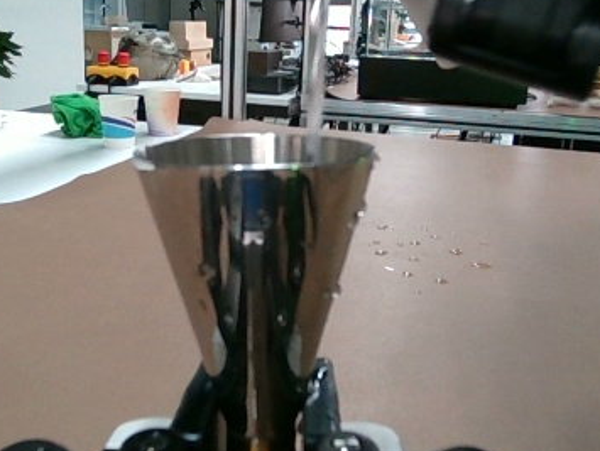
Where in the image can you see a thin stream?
[313, 44]

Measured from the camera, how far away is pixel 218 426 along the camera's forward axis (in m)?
0.142

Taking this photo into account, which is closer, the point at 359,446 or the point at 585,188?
the point at 359,446

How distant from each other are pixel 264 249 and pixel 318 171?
0.053ft

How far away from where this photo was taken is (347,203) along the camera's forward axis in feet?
0.387

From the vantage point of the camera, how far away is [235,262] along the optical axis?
0.114 meters

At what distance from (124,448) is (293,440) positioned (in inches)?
1.26

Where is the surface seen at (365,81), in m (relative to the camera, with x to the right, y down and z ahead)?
(0.191, -0.417, 1.872)

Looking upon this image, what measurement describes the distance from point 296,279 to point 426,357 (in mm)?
341

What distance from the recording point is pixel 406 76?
1853 mm

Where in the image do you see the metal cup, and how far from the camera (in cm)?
(259,240), 11.2 cm

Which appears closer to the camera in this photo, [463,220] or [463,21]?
[463,21]

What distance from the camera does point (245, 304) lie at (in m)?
0.118

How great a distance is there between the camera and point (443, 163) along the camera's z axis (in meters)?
1.057

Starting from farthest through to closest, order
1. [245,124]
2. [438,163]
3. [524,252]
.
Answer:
[245,124] > [438,163] > [524,252]

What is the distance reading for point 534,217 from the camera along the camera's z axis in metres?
0.771

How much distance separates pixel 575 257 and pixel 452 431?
0.345m

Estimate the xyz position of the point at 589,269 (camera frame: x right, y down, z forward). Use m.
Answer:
(0.268, 0.040, 0.609)

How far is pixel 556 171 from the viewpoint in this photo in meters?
1.021
